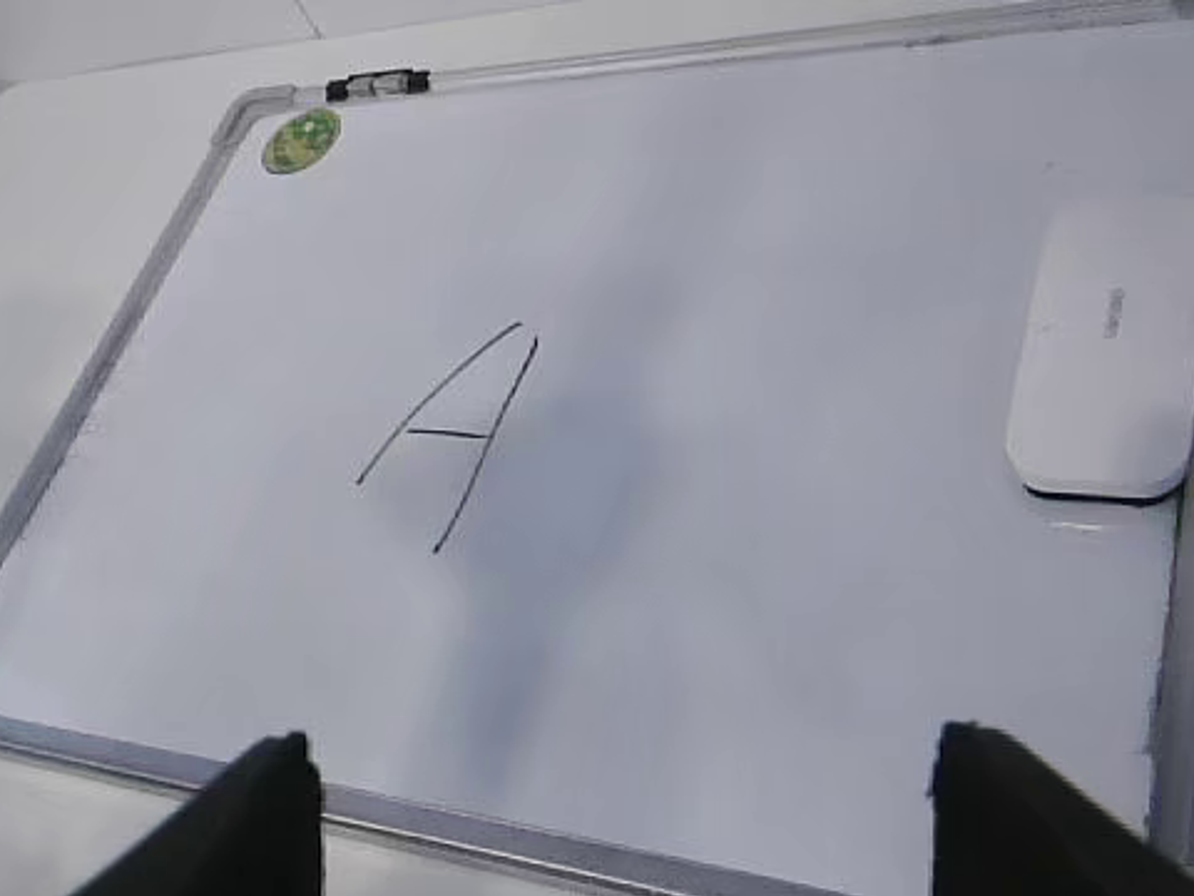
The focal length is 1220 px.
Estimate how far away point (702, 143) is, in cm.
62.9
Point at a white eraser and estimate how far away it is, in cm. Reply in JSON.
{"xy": [1113, 349], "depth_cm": 44.6}
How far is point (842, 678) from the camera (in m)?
0.457
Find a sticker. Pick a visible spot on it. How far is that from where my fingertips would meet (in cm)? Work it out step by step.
Where the fingertips would meet: at (618, 807), depth ≈ 12.1 cm
Sticker: at (307, 138), depth ≈ 76.4 cm
Ahead = object depth − fingertip depth = 76.4 − 12.1 = 64.3 cm
Right of the fingertips ≈ -20.0 cm
Down from the fingertips ≈ -28.3 cm
Total distance = √(ahead² + right² + down²) = √(64.3² + (-20.0)² + (-28.3)²) = 73.0 cm
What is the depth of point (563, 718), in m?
0.493
